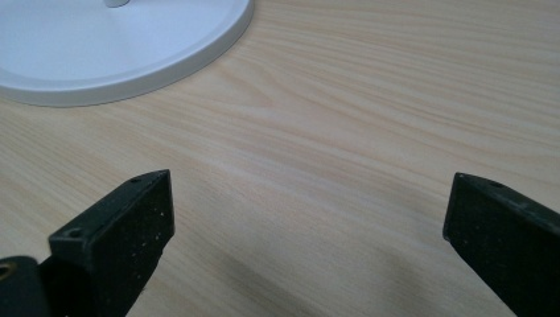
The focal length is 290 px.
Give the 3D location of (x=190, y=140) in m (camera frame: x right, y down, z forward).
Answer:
(-0.048, -0.009, 0.154)

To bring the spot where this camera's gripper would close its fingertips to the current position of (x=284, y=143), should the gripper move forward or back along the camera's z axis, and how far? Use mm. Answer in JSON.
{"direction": "forward", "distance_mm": 38}

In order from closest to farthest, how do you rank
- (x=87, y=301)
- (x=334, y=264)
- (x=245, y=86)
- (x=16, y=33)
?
(x=87, y=301) < (x=334, y=264) < (x=245, y=86) < (x=16, y=33)

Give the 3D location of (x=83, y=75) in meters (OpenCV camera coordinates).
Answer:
(-0.117, -0.049, 0.170)

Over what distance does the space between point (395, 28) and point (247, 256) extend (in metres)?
0.187

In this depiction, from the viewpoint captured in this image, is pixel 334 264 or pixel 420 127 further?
pixel 420 127

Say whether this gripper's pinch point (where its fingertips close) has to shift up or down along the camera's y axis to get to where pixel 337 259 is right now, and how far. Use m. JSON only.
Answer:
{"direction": "down", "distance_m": 0.034}

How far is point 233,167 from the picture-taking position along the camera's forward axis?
14.3 cm

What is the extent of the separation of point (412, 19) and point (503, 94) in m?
0.087

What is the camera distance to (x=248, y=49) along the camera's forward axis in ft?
0.651

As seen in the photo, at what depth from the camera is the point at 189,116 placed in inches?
6.46

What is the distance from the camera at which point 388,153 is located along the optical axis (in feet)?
0.471

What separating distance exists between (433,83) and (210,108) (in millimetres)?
133

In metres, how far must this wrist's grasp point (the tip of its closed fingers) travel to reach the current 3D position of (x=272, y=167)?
0.032

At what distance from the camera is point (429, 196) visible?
0.130 metres

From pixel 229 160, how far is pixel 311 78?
0.075 meters

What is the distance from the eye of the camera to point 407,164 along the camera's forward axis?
14.0 centimetres

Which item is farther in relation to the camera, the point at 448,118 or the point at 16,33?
the point at 16,33

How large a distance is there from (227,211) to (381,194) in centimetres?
7.0

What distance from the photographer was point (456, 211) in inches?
3.26

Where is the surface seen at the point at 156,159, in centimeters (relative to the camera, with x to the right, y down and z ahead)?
(-6.4, 0.1, 14.8)

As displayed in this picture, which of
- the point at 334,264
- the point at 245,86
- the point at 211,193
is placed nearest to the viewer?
the point at 334,264

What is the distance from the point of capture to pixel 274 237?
122mm

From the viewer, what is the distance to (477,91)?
16.5 cm

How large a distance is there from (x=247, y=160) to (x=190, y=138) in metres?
0.036

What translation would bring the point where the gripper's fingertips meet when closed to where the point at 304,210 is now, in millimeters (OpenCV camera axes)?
(2, 17, 16)
